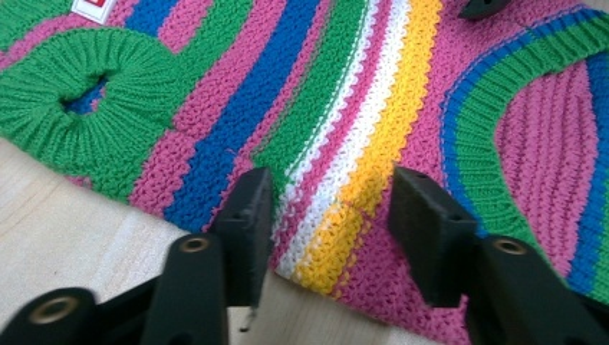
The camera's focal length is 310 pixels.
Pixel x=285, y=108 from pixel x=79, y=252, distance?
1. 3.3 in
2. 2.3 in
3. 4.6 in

1

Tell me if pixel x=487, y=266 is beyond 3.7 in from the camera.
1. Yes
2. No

2

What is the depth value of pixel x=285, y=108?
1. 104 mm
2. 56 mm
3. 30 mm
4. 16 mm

1

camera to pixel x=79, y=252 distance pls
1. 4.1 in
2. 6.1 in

1

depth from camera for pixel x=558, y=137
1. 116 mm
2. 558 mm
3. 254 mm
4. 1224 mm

1

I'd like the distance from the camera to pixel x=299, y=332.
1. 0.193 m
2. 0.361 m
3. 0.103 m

3

